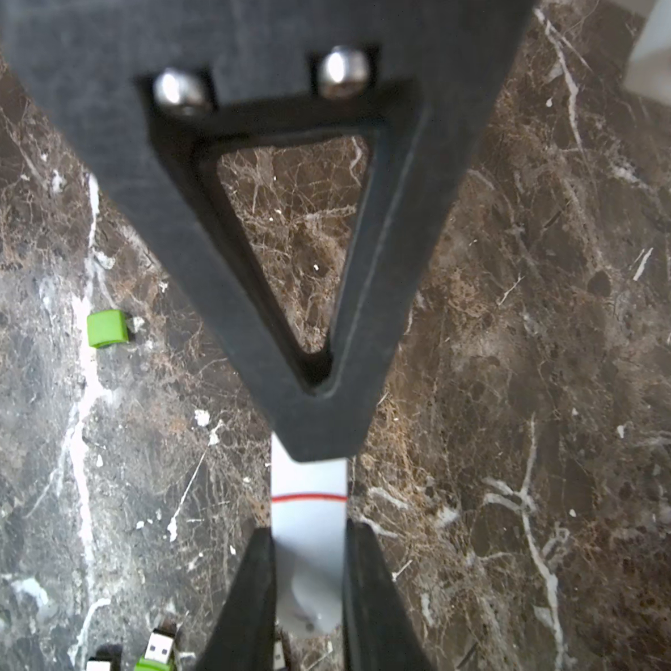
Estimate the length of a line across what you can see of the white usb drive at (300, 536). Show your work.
Physical size ≈ 1.7 cm
Opposite edges: (272, 536), (345, 536)
Apparent size = 345 - 272 = 73 px
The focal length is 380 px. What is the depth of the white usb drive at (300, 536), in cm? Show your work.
Distance = focal length * physical size / apparent size = 380 * 1.7 / 73 = 8.8 cm
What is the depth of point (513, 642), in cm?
21.2
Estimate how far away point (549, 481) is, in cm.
22.6
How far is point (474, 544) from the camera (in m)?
0.217
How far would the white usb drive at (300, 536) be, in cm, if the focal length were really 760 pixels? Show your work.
Distance = focal length * physical size / apparent size = 760 * 1.7 / 73 = 17.7 cm
